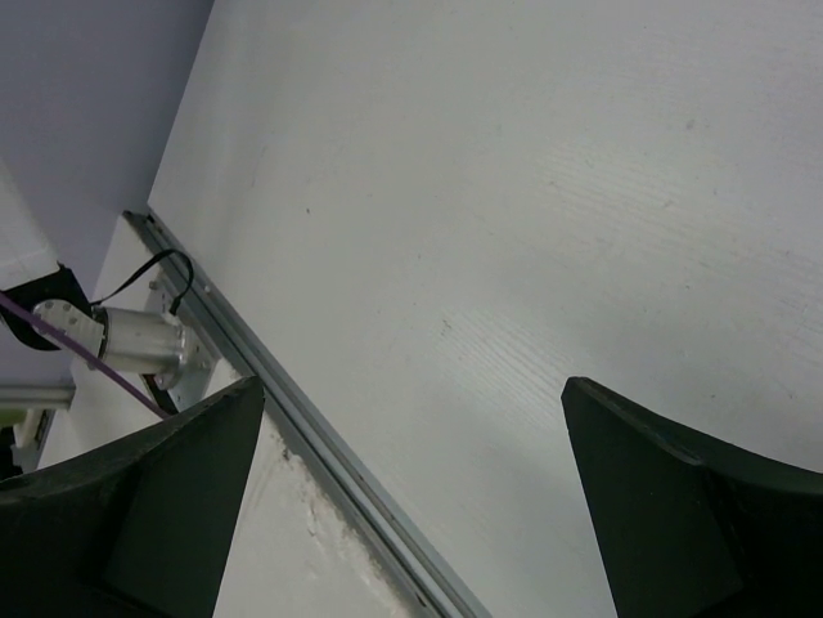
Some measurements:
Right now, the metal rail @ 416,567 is 203 millimetres from the gripper tips.
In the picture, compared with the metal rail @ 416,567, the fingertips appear higher.
